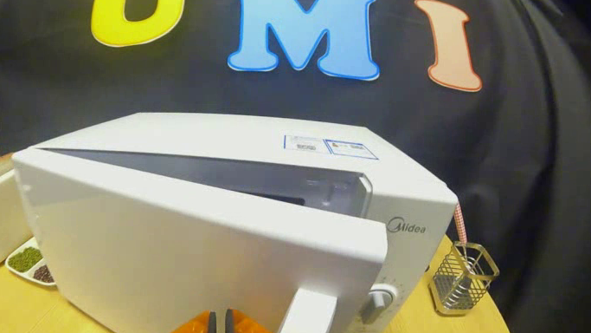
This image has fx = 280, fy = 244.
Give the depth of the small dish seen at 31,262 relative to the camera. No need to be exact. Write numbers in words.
two hundred eighty-eight millimetres
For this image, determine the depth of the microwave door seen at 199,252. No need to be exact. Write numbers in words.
one hundred thirty-two millimetres
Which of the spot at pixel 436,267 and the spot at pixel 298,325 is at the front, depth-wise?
the spot at pixel 298,325
